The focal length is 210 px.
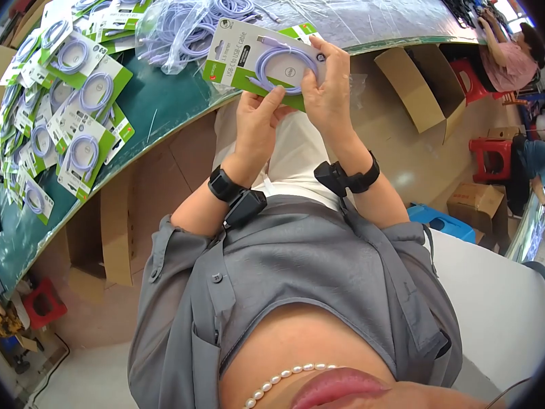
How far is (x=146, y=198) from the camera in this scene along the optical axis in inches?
38.52

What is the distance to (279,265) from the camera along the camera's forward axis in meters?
0.225

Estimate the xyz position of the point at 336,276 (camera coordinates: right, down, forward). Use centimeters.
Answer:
(6.5, 7.3, 19.6)

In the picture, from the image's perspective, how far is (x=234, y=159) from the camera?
288mm

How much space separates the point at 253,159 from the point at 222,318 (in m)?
0.210

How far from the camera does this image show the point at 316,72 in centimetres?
24.1

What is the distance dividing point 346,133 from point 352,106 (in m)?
0.945

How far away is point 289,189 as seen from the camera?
45.4 cm

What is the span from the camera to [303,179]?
521mm

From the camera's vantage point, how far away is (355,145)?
0.844 feet

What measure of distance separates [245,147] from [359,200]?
0.661ft

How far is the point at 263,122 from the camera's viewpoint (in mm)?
262

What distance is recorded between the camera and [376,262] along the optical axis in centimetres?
21.1

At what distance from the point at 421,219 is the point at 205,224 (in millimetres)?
1087

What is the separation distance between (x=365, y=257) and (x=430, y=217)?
107.4 centimetres

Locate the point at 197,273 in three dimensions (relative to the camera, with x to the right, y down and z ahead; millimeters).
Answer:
(-86, 80, 221)

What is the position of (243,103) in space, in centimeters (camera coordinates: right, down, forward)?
(-4.0, -14.4, 27.3)

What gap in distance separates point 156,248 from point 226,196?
13.0cm
